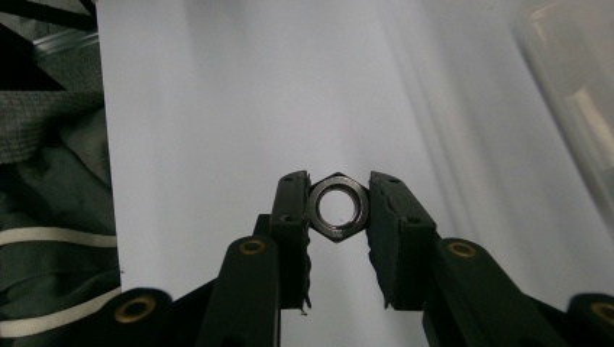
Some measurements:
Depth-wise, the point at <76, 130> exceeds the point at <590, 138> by 16 cm.
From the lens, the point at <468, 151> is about 16 cm away.
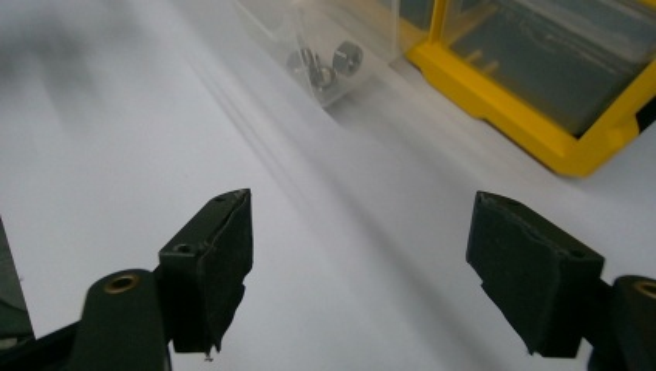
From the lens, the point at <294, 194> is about 24 cm away.
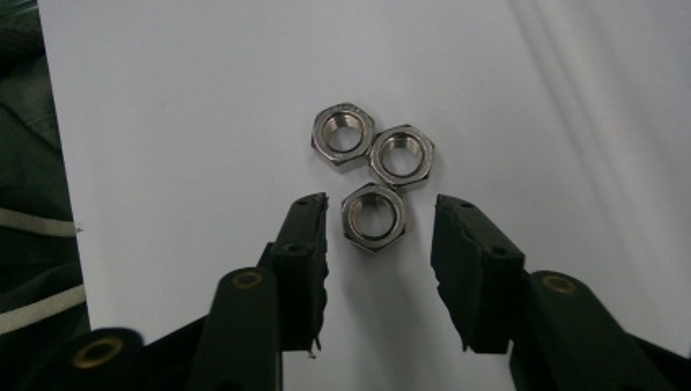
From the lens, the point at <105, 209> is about 14 cm away.
